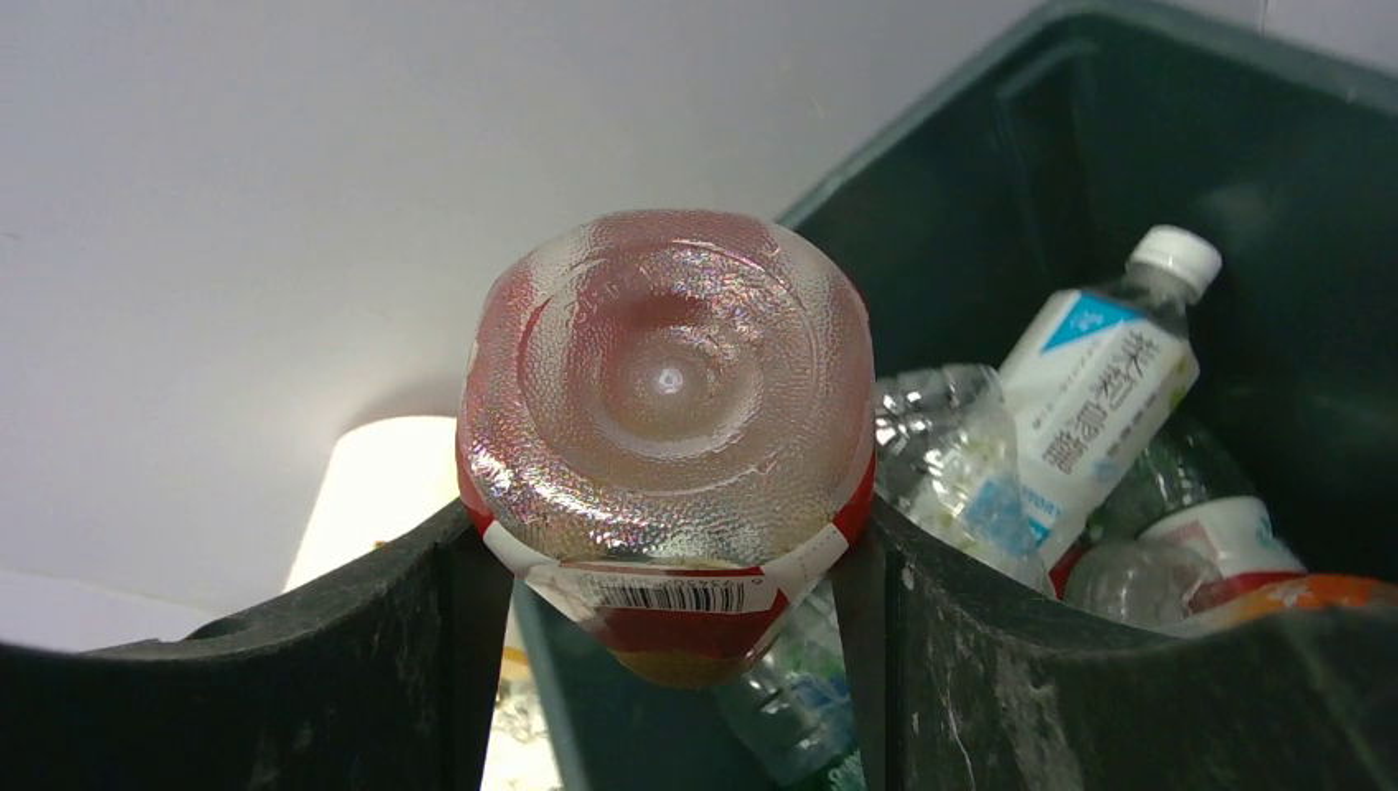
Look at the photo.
In the image, the bottle at <666, 421> is, relative to the blue label at <1093, 313>, on the left.
With the blue label at <1093, 313> as reference, camera depth of the bottle at <666, 421>: closer.
